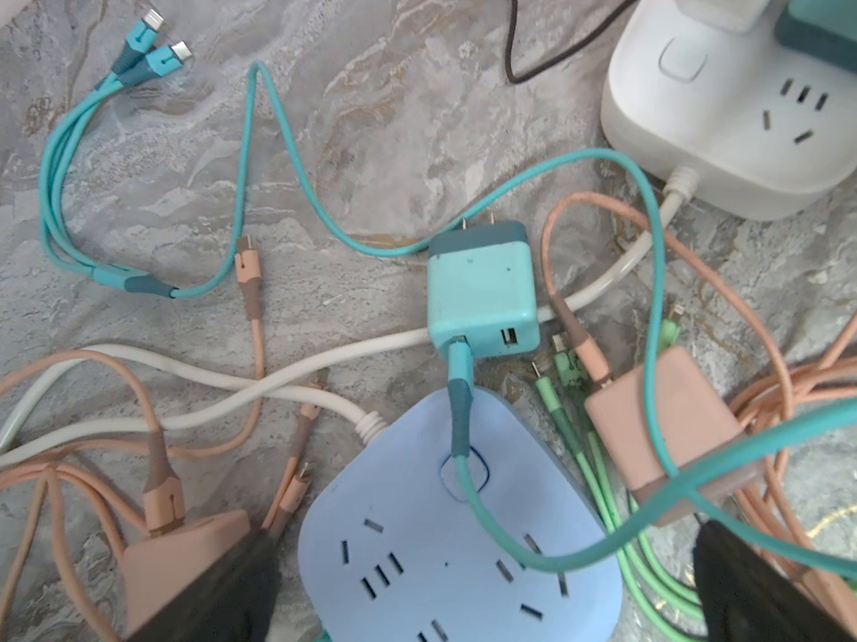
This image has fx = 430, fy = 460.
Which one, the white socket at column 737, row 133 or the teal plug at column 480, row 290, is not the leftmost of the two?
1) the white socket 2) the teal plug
1) the white socket
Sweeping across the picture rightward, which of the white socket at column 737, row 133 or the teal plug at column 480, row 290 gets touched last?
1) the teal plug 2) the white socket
2) the white socket
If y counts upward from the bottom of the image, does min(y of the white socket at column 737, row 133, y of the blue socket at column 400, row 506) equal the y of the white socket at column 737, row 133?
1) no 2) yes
1) no
